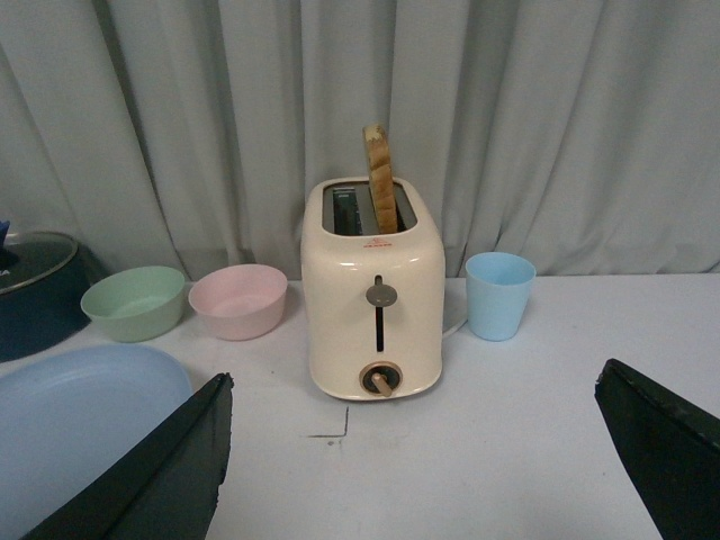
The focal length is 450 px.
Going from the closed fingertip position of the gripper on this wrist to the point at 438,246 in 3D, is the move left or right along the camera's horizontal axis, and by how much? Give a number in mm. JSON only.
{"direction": "right", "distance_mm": 58}

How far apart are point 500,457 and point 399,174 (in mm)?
319

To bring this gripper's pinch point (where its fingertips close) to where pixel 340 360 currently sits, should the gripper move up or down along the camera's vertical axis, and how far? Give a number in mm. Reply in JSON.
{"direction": "down", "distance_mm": 53}

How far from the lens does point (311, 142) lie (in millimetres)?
509

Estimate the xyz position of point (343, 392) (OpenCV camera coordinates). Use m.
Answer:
(-0.016, 0.108, 0.414)

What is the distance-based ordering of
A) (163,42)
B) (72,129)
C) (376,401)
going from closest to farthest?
(376,401) → (163,42) → (72,129)

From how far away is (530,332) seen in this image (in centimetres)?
52.8

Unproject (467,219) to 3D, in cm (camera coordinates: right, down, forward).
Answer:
(13.6, -7.1, 57.2)

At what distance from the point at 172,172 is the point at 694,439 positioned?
0.573 metres

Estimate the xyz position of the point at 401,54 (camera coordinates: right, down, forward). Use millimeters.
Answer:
(41, -225, 453)

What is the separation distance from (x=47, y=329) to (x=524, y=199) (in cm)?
58.6

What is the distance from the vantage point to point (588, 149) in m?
0.515

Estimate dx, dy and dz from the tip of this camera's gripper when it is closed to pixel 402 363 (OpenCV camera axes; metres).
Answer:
(0.029, 0.056, 0.300)

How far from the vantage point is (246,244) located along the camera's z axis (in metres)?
0.599

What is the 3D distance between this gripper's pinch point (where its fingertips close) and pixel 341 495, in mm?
290

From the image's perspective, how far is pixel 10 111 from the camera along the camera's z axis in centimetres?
50.0

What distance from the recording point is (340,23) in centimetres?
45.0

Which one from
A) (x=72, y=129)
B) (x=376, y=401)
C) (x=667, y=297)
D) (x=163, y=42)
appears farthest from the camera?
(x=667, y=297)

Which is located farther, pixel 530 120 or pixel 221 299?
pixel 221 299

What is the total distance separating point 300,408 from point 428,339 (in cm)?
14.1

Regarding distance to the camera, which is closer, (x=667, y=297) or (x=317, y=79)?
(x=317, y=79)

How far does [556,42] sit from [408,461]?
42.4 cm

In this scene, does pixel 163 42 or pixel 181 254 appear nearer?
pixel 163 42

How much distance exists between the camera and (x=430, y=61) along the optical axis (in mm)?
450

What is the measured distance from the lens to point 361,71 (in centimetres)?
47.8

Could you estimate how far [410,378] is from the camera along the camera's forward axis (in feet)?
1.346

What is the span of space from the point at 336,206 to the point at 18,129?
38.0 cm
